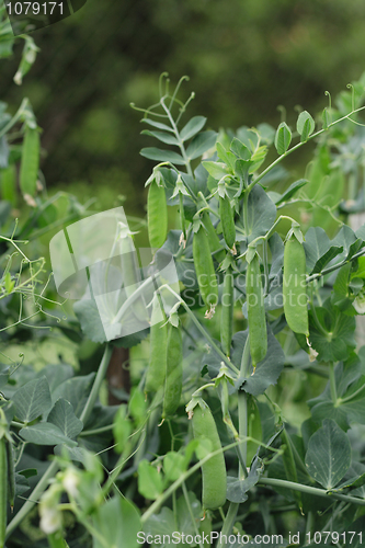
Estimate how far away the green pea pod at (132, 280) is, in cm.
178.7
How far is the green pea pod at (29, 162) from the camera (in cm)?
198.8
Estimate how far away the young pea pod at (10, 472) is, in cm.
166.6
